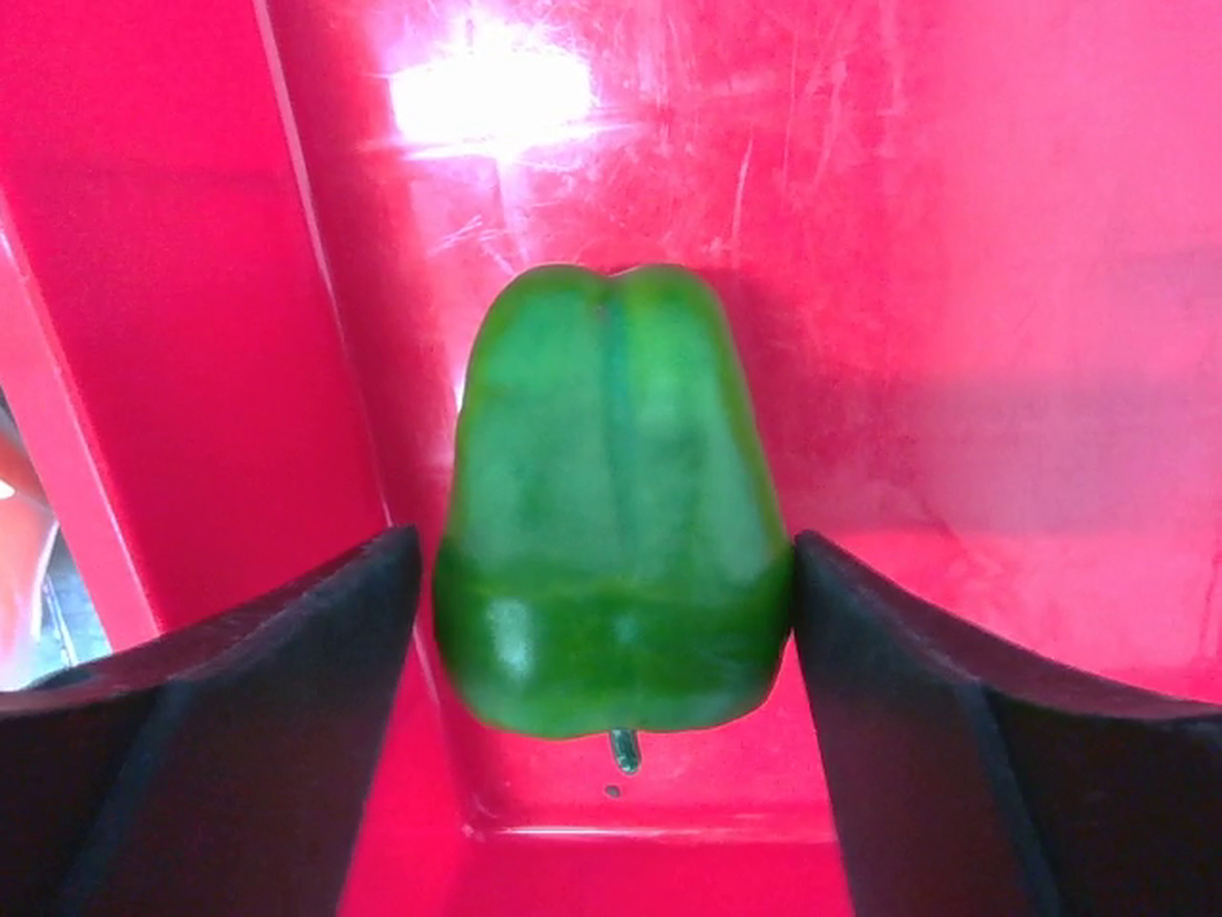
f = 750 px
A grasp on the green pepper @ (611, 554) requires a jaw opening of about 2.2 inches.
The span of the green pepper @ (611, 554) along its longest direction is 3.2 inches.
